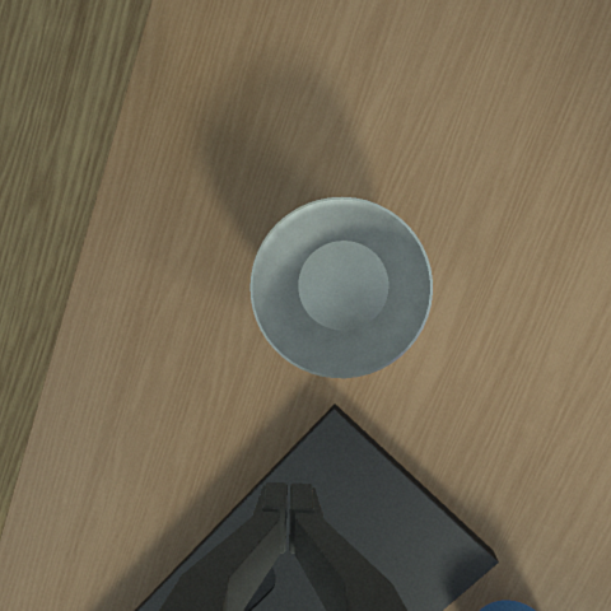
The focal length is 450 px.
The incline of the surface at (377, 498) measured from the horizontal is 0 degrees.
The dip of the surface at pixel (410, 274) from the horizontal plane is 64 degrees.
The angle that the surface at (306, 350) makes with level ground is 68 degrees.
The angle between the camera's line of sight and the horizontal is 81 degrees.
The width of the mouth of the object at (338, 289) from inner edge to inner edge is 7.9 centimeters.
